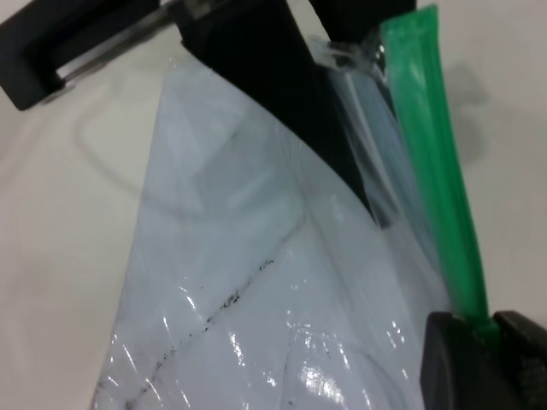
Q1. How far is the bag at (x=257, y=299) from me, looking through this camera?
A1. 10.6 inches.

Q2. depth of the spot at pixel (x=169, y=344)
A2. 10.8 inches.

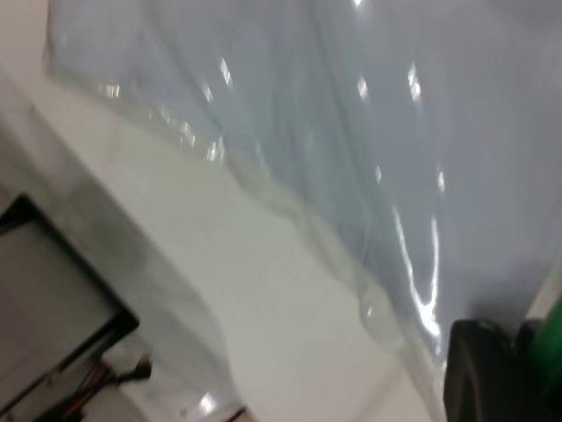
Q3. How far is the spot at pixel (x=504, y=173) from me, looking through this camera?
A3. 7.7 inches.

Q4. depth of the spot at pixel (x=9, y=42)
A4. 9.8 inches.

